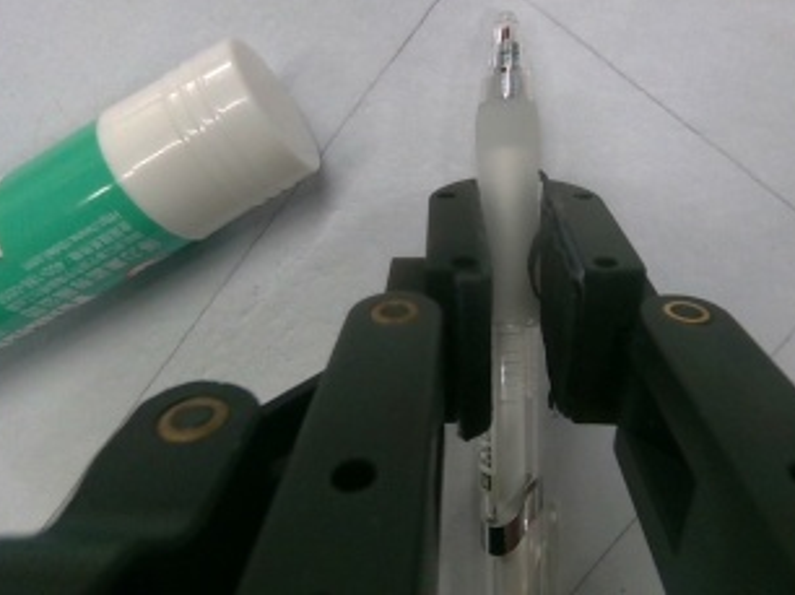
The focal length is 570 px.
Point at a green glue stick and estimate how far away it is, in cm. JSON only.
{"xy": [201, 146], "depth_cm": 8.9}
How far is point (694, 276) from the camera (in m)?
0.108
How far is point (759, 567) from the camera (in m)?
0.051
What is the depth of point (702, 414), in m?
0.061
